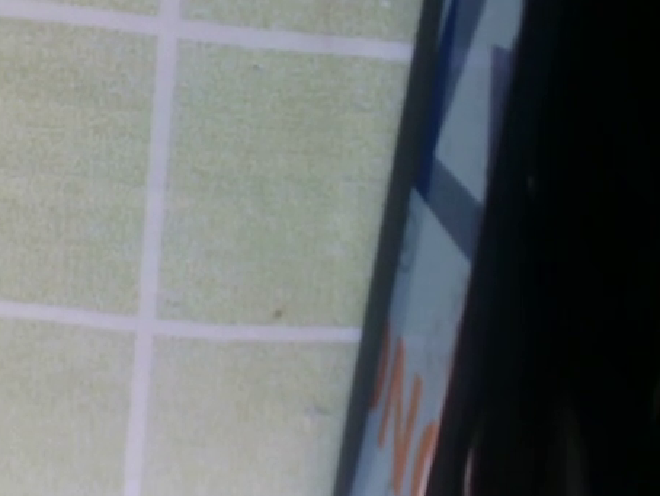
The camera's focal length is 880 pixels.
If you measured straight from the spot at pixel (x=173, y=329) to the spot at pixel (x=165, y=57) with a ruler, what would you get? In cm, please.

Roughly 4.5 cm.

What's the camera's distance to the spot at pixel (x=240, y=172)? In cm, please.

Roughly 13.8 cm from the viewpoint.

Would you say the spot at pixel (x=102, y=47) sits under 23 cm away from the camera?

yes

